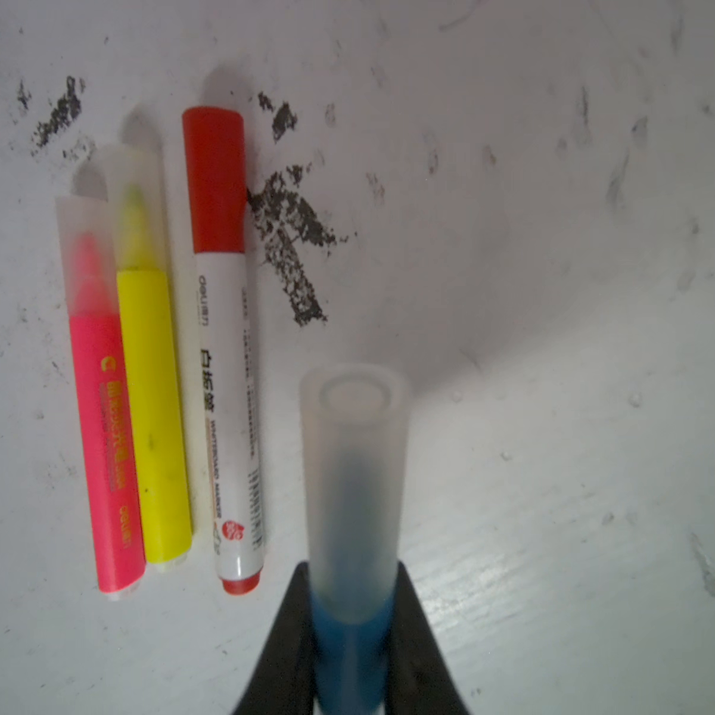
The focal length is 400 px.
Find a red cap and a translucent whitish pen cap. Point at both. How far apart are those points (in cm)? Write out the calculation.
Red cap: pixel (214, 127), depth ≈ 11.6 cm
Translucent whitish pen cap: pixel (131, 167), depth ≈ 12.8 cm
Offset in the image plane ≈ 3.1 cm
Depth offset = 12.8 − 11.6 = 1.2 cm
Straight-line distance = √(offset in the image plane² + depth offset²) = √(3.1² + 1.2²) = 3.3 cm
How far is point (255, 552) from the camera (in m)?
0.135
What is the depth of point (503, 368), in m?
0.124
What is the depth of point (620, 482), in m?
0.123
